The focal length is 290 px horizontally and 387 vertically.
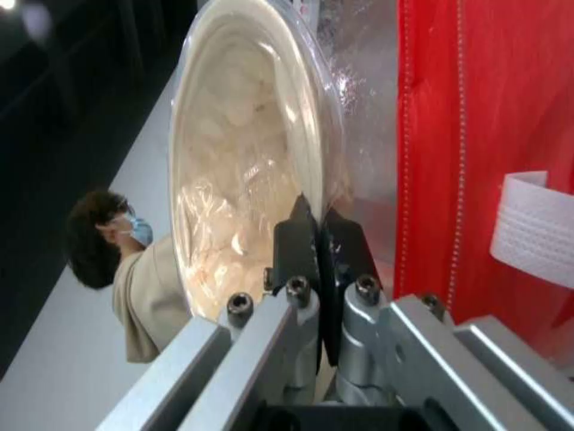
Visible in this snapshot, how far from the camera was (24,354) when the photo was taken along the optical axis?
2563 mm

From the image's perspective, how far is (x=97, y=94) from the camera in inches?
143.21

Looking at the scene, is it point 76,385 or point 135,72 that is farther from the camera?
point 135,72

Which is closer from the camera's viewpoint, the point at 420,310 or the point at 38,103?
the point at 420,310

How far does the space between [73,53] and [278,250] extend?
418.1 centimetres

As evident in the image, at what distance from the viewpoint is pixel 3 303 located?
8.465 ft

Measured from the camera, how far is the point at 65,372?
8.213 ft

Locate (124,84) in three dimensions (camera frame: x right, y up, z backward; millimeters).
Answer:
(-2235, 1345, -3958)

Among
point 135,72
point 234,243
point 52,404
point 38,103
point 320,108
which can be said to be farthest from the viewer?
point 135,72

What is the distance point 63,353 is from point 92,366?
1.000 ft

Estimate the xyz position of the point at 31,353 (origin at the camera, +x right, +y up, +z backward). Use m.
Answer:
(-2.296, -0.932, -2.569)

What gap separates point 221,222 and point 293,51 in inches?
4.36

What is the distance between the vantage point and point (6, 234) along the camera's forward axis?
8.795 feet

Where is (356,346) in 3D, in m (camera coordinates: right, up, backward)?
(0.022, -0.032, -0.093)

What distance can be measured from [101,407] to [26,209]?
5.563 ft

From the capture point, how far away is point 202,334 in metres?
0.082

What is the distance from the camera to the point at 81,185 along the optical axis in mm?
3318

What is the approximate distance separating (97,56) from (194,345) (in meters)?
4.411

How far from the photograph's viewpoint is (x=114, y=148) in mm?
3734

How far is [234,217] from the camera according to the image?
0.686 ft

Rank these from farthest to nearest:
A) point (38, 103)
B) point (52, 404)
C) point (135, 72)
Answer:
point (135, 72) > point (38, 103) > point (52, 404)

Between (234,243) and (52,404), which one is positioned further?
(52,404)

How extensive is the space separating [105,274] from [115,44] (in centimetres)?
376.2
